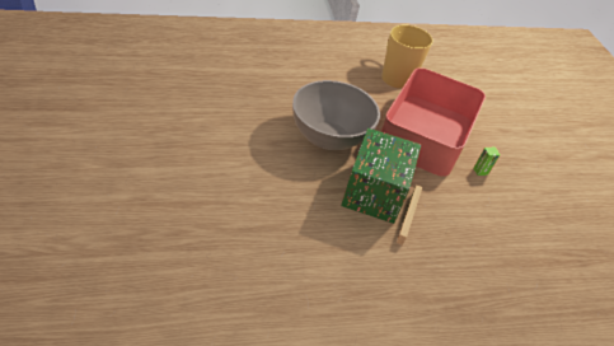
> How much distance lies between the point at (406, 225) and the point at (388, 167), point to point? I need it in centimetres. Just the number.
11
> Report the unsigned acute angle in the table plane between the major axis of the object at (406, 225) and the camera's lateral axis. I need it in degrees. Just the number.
70
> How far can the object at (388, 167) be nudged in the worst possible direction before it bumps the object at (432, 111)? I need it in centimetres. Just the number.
5
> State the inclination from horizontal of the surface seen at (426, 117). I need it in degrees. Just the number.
0
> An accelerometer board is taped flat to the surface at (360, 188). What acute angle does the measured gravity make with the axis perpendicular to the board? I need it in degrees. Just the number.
90
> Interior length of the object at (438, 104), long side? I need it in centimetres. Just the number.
22
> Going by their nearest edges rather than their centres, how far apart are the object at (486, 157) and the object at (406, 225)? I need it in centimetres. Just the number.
15
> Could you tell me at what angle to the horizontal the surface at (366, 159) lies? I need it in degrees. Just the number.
0
